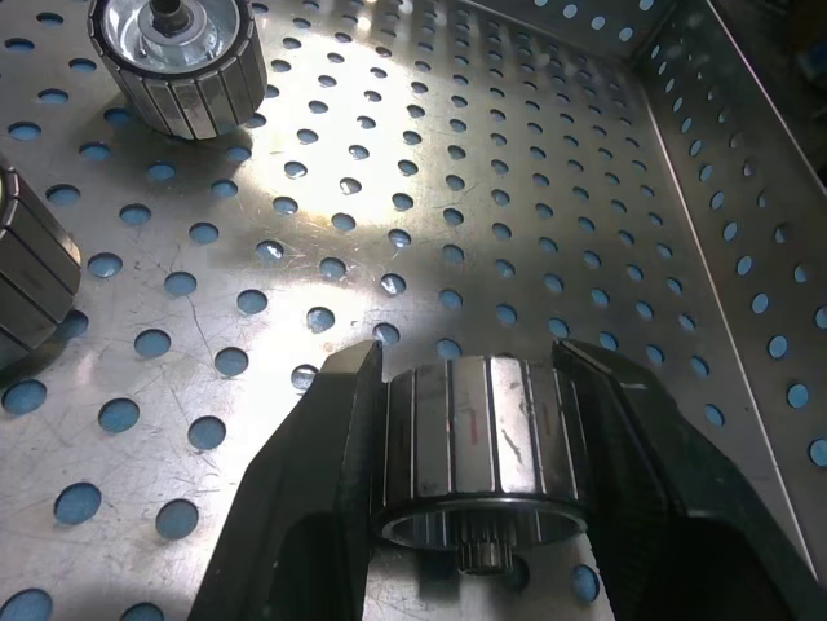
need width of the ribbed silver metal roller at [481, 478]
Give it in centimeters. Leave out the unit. 3
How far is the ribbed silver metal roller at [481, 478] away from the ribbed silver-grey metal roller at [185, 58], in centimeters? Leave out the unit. 12
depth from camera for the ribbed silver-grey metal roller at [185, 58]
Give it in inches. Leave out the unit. 5
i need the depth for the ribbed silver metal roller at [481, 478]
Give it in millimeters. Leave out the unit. 71
